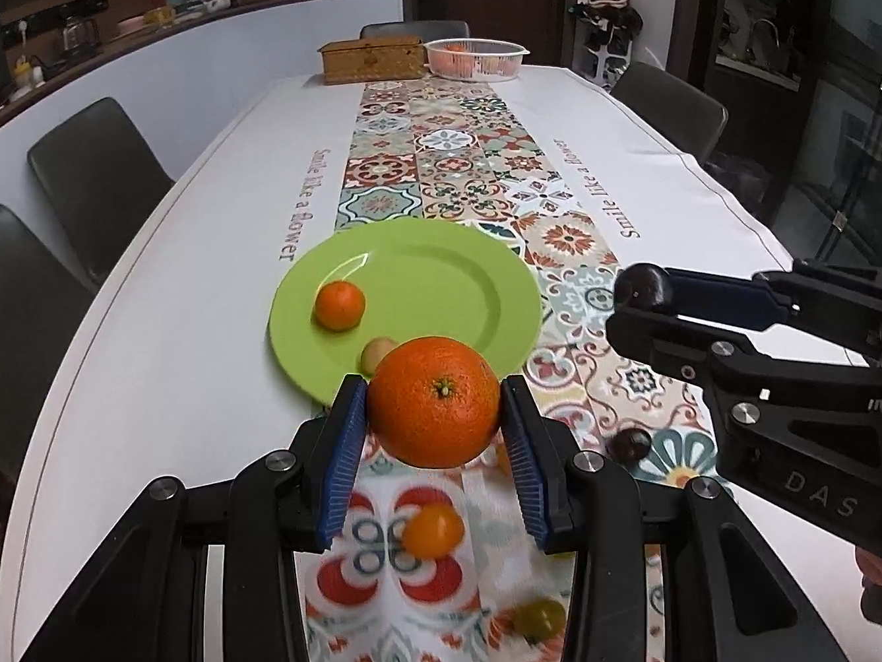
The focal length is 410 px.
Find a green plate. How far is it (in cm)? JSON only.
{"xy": [443, 278], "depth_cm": 36.0}
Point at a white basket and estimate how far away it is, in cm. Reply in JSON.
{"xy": [454, 58], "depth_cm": 87.7}
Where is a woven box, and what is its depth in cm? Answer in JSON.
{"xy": [380, 58], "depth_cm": 87.8}
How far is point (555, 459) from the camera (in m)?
0.081
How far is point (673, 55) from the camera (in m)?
1.443
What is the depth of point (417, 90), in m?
0.837
